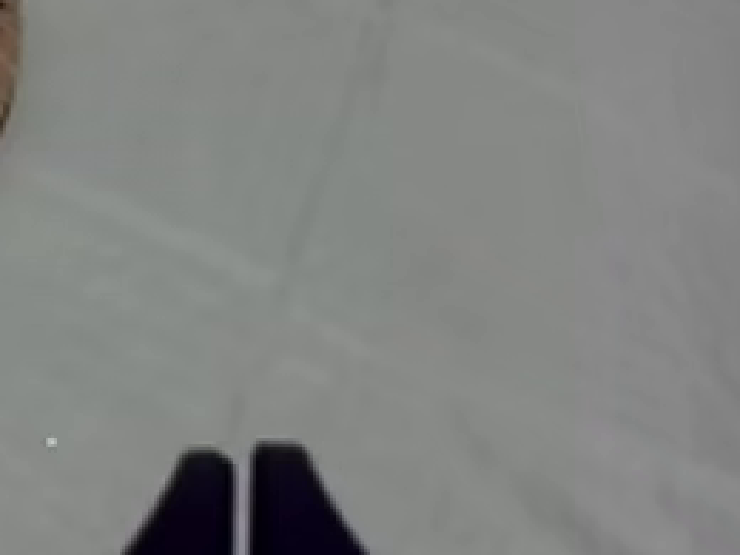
In this picture, how far from the camera is pixel (x=727, y=416) (m)? Leave out the unit. 0.376
In this picture, how far from the camera is pixel (x=78, y=64) (m)? Leave out the unit. 0.388
In this picture, how far from the camera is pixel (x=64, y=368) (m)? Leave out the unit. 0.301
In this picture, how far from the camera is pixel (x=61, y=157) (m)? Leave out the unit. 0.356
In this picture, how far from the camera is pixel (x=616, y=397) (m)? Leave out the unit. 0.366
